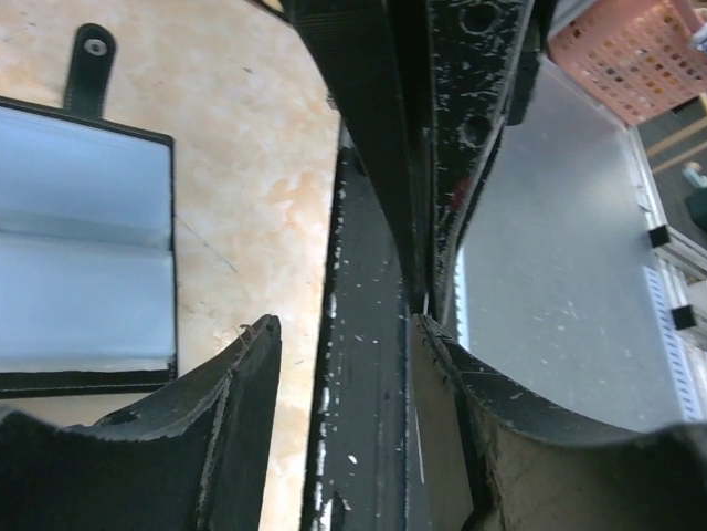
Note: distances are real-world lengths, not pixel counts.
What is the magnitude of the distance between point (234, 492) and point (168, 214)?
0.701 feet

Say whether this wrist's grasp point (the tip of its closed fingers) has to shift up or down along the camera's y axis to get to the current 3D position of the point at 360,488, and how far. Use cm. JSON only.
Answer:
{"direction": "down", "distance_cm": 11.4}

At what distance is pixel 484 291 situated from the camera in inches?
16.65

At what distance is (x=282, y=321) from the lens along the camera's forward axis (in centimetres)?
30.0

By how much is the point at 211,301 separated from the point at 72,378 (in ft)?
0.275

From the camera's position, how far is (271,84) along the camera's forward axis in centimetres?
37.6

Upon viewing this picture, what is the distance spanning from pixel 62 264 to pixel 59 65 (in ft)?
0.434

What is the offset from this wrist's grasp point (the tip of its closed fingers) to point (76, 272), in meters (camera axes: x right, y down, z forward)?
(-0.134, -0.016, 0.082)

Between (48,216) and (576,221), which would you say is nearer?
(48,216)

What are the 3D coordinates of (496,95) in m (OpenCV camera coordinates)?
(0.036, -0.043, 0.120)

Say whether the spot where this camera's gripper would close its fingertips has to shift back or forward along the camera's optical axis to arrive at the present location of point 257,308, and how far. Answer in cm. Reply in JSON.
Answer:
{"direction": "forward", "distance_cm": 14.5}

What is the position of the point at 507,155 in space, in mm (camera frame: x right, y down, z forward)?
(174, -124, 543)

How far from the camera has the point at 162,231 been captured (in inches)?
10.45

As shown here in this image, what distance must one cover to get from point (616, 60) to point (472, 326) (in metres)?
0.556

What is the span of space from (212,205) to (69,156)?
3.31 inches

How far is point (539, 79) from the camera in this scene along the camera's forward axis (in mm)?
684

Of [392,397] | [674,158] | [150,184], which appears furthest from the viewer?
[674,158]

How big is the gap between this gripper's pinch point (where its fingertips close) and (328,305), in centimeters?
17.7

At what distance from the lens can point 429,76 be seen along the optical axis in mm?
122

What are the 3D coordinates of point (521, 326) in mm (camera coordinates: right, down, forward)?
(152, 56, 435)

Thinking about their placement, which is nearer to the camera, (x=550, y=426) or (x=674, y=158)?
(x=550, y=426)

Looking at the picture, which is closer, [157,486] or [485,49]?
[157,486]

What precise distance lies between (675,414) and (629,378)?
8.6 cm

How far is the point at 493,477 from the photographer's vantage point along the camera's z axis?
67mm

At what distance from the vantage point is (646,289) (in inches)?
24.32

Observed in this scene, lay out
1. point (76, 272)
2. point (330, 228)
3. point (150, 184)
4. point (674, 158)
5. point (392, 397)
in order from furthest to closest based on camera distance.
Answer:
point (674, 158) > point (330, 228) > point (392, 397) > point (150, 184) > point (76, 272)

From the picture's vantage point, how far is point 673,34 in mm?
663
